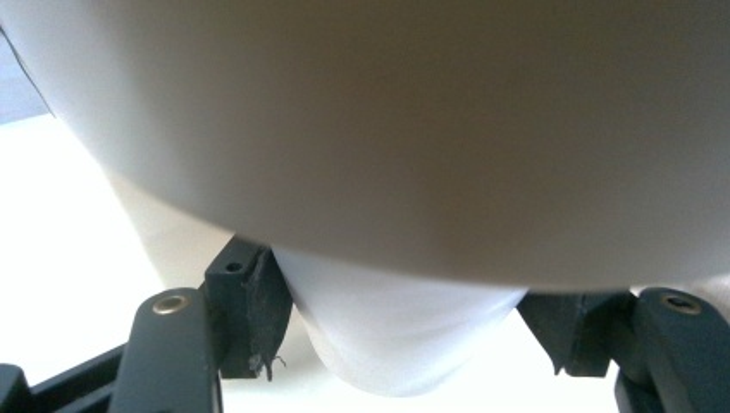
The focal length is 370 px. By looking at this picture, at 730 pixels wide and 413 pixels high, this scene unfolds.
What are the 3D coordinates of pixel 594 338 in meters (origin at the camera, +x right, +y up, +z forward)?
(0.045, -0.026, 0.072)

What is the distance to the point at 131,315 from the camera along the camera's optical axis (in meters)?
0.22

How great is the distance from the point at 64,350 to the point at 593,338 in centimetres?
25.2

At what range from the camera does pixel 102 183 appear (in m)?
0.32

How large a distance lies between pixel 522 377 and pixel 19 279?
310mm

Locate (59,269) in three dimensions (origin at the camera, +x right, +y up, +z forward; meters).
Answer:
(-0.202, -0.042, 0.245)

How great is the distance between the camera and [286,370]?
0.611 feet

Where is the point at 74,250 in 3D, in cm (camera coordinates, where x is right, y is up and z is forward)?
(-20.0, -3.1, 25.7)

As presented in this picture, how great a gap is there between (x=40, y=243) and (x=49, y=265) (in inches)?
1.15

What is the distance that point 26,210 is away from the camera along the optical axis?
291mm

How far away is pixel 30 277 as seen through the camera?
0.789ft

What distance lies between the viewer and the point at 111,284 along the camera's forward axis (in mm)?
234

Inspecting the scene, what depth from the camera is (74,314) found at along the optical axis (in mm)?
219

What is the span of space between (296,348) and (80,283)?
0.503 ft

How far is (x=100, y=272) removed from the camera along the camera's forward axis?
24.1 cm

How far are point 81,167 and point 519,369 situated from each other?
39.0cm

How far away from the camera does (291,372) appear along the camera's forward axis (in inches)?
7.30

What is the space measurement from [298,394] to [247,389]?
0.03 meters
